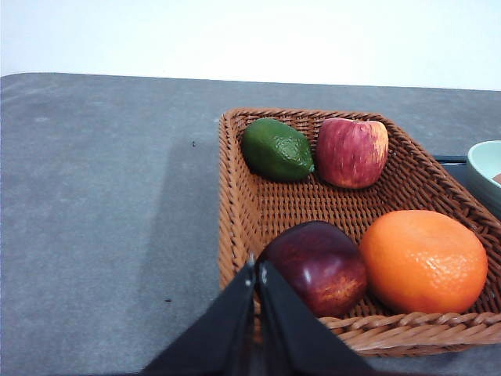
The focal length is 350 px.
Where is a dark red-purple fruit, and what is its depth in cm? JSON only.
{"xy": [317, 267], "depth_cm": 19.9}
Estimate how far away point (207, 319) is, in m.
0.09
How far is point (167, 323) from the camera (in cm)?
24.0
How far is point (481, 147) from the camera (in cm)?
37.3
